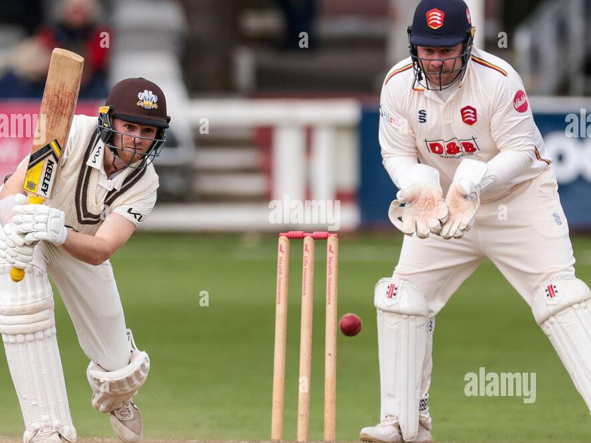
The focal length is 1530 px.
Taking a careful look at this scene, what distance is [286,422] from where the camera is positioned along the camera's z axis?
7382mm

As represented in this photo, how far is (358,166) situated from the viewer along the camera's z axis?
559 inches

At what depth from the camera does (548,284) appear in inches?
241

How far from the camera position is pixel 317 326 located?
10.1m

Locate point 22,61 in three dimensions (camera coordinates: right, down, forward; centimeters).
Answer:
(-254, -149, 1433)

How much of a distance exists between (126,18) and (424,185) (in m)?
11.1

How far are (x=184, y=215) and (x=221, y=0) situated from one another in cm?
482

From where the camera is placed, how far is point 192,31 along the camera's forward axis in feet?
60.6

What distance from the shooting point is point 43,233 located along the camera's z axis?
214 inches

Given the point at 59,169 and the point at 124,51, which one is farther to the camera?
the point at 124,51

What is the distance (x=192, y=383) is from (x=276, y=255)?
5.53 m

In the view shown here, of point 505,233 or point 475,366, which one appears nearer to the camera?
point 505,233

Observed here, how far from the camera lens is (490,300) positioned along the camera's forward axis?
37.2 ft

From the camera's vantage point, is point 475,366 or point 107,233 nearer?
point 107,233

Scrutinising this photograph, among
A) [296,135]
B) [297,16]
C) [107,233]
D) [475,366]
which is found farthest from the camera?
[297,16]

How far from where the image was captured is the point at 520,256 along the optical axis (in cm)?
621

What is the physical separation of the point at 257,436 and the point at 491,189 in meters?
1.62

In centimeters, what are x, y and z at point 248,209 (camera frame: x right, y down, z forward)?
(-45, -12, 1455)

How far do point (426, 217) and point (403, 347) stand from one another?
620mm

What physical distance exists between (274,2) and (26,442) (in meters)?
14.9

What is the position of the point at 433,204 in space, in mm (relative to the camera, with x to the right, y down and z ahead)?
(536, -66, 5956)

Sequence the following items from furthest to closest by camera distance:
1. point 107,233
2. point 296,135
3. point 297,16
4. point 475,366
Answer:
point 297,16
point 296,135
point 475,366
point 107,233

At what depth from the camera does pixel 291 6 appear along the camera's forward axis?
17.1 m
